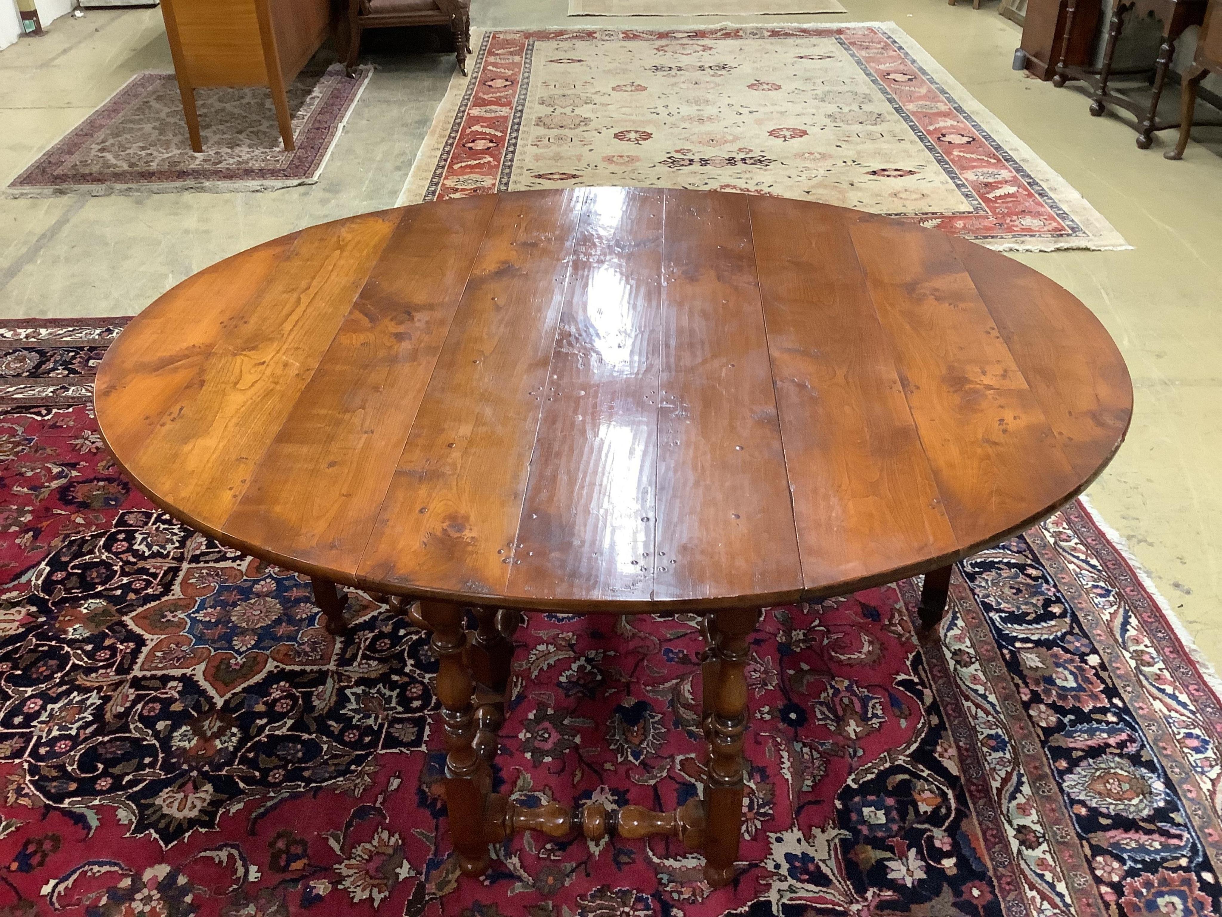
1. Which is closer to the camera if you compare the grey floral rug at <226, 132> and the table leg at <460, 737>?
the table leg
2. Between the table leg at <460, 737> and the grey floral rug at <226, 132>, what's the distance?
roughly 3.052 m
